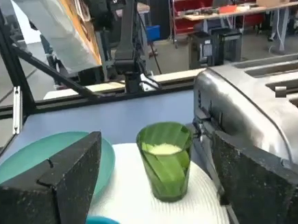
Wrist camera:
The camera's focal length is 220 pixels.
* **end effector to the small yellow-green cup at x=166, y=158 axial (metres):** 0.169
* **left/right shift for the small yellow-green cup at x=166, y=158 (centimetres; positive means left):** -3.5
